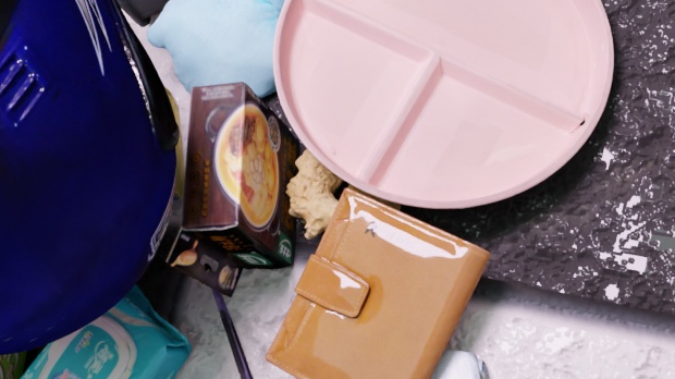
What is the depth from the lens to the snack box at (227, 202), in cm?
70.7
